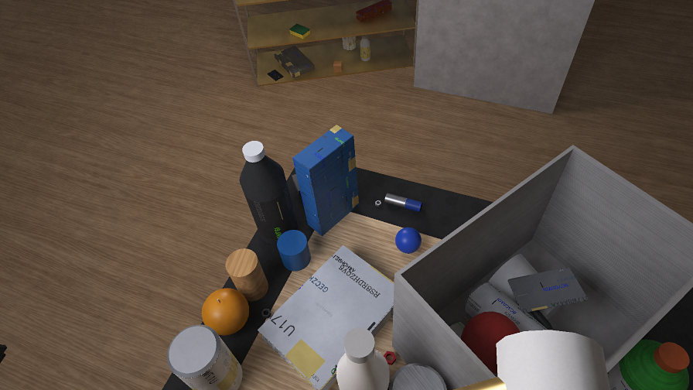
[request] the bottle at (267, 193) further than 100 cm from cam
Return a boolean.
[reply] false
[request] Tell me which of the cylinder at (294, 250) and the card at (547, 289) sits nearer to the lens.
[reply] the card
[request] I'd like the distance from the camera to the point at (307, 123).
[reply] 228.5 cm
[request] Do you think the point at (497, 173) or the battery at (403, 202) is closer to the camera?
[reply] the battery at (403, 202)
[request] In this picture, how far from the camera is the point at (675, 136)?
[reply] 207.9 cm
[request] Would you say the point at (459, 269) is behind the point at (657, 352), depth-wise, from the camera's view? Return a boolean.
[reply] true
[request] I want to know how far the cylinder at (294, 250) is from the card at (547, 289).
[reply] 36.8 cm
